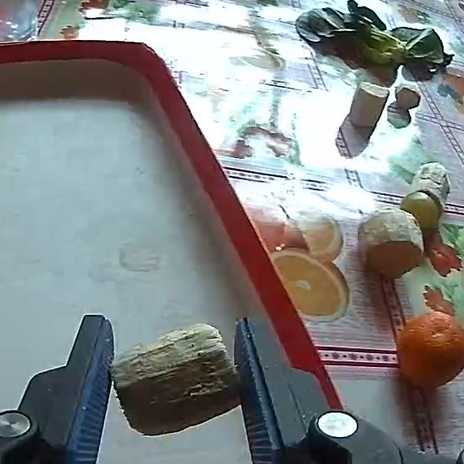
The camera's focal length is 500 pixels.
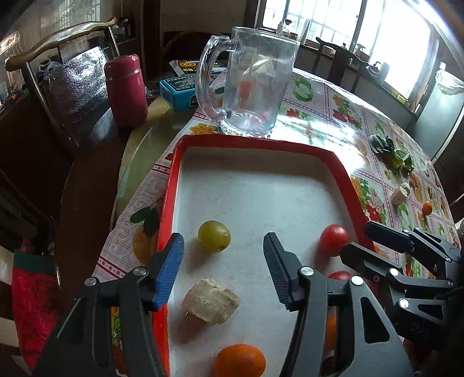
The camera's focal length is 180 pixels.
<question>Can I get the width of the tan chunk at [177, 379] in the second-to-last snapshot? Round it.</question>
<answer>0.03 m</answer>
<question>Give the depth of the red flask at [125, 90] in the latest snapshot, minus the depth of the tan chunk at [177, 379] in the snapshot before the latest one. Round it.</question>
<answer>0.13 m</answer>
